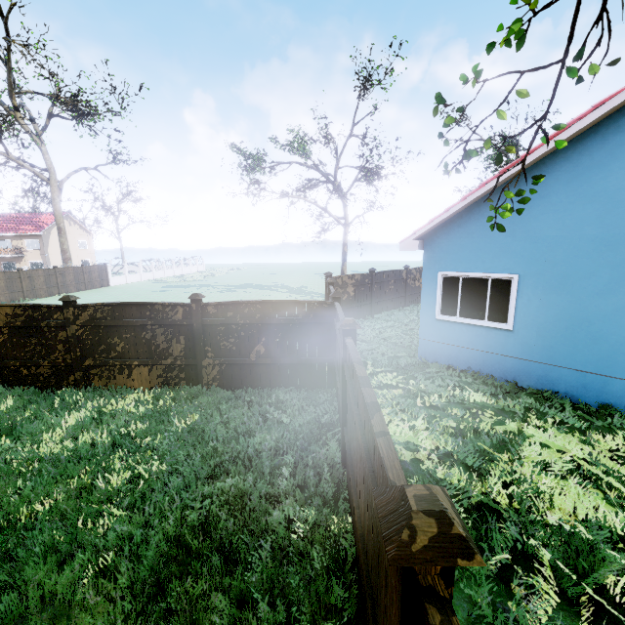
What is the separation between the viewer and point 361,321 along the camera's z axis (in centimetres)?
1520

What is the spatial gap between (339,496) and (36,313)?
27.1ft

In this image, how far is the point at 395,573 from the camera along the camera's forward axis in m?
1.31

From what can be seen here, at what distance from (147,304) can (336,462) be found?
5.68m

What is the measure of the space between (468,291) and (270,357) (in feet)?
18.5

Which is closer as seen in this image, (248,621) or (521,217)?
(248,621)

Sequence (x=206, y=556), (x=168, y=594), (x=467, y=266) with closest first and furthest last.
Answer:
(x=168, y=594) → (x=206, y=556) → (x=467, y=266)

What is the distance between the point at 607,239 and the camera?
21.1ft

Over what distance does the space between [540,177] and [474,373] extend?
650cm

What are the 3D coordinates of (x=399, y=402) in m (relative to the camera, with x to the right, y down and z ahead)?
(1.97, 2.03, 7.03)

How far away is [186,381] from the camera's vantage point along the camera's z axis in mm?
7957

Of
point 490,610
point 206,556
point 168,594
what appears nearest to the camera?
point 490,610

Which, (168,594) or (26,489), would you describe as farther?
(26,489)

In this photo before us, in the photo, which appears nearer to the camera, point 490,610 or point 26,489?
point 490,610

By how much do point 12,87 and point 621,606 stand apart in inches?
2105

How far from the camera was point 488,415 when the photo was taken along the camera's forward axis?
6.57 meters

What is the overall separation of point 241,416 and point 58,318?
5316 mm

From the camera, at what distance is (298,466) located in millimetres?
4965

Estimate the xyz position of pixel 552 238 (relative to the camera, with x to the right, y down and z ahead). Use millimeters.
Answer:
(5436, -1672, 7086)

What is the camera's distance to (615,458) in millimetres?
5500

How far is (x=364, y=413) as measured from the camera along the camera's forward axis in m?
2.73

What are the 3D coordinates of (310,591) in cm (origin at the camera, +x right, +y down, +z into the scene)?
(-3, 295, 330)

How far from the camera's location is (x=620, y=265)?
636cm
